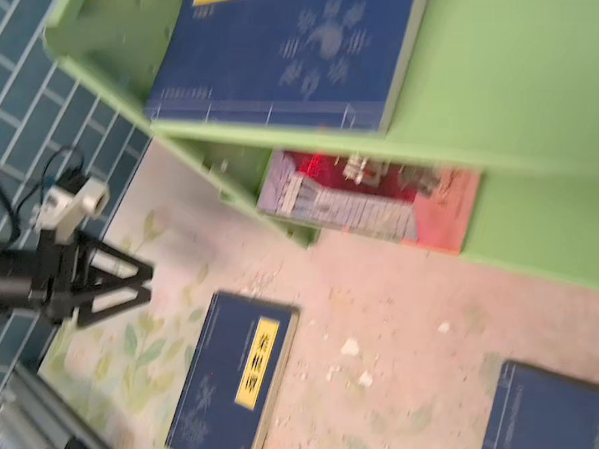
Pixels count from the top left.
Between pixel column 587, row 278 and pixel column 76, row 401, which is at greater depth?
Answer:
pixel column 76, row 401
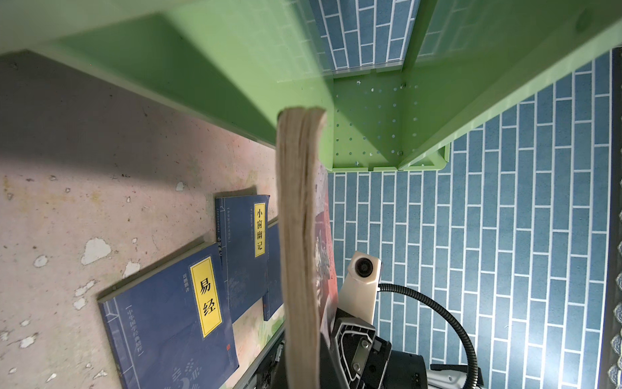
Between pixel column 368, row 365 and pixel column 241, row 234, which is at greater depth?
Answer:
pixel column 241, row 234
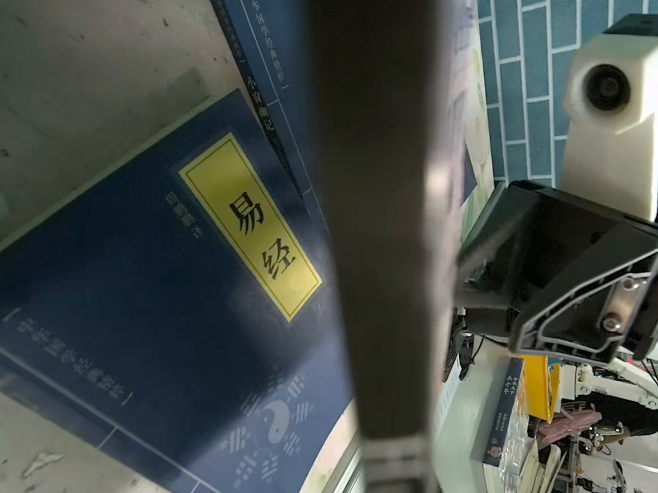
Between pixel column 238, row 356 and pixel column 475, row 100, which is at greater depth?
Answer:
pixel column 475, row 100
